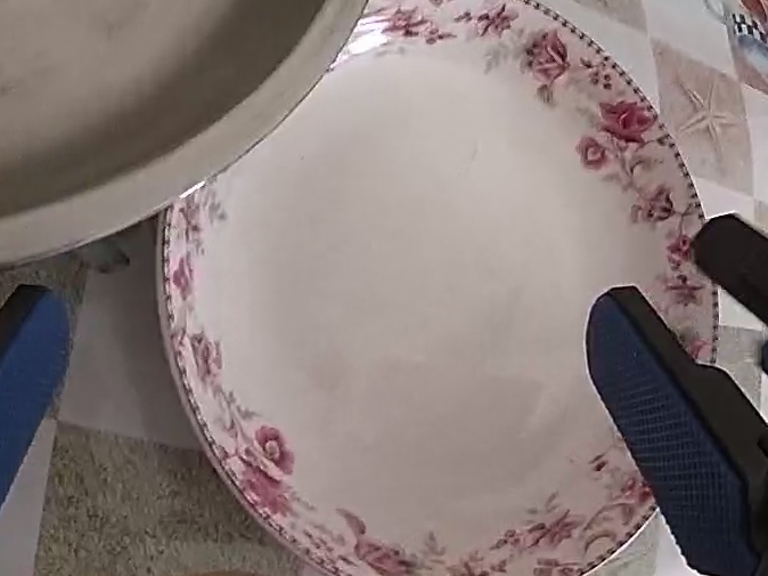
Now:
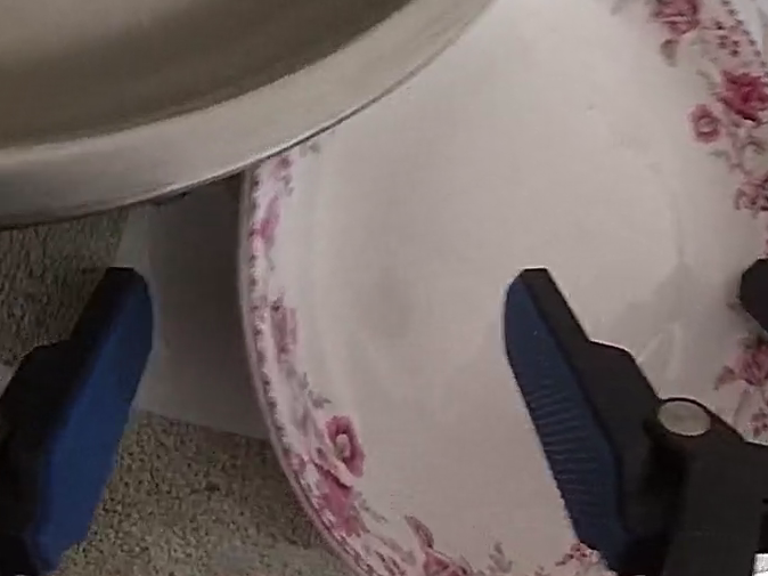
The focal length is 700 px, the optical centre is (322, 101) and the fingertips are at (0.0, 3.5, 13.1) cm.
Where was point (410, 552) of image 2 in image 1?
[341, 535]
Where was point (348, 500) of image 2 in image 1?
[277, 491]
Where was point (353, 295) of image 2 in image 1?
[270, 326]
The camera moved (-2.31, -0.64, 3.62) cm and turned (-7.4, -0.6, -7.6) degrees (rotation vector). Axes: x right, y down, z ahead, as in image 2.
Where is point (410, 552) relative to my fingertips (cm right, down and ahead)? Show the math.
Match in image 1: (341, 535)
Lens distortion: noticeable, but triangulation still works here
Without the rotation = (341, 535) rotated by (7.4, 0.6, 7.6) degrees = (299, 418)
Disparity in y = 418 - 552 = -134 px
Pixels from centre = 418 - 101 = 317 px
Depth = (focal length * move down - pixels from centre * move ahead) / disparity = (700 * (-0.64) - 317 * 3.62) / (-134) = (-448 - 1147.54) / (-134) = -1595.54 / (-134) = 11.9 cm
Right of the camera ~ 1.8 cm
Down from the camera ~ 9.1 cm
From the fingertips = (right, down, depth) - fingertips = (1.8, 9.1, 11.9) - (0.0, 3.5, 13.1) = (1.8, 5.6, -1.2) cm
Between the fingers? no
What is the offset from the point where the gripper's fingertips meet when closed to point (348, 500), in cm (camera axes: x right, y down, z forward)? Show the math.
Match in image 1: (277, 491)
Lens distortion: noticeable, but triangulation still works here
Without the rotation = (277, 491) rotated by (7.4, 0.6, 7.6) degrees = (244, 372)
Disparity in y = 372 - 500 = -128 px
Pixels from centre = 372 - 101 = 271 px
Depth = (focal length * move down - pixels from centre * move ahead) / disparity = (700 * (-0.64) - 271 * 3.62) / (-128) = (-448 - 981.02) / (-128) = -1429.02 / (-128) = 11.2 cm
Right of the camera ~ 0.5 cm
Down from the camera ~ 7.2 cm
From the fingertips = (right, down, depth) - fingertips = (0.5, 7.2, 11.2) - (0.0, 3.5, 13.1) = (0.5, 3.7, -1.9) cm
Between the fingers? no
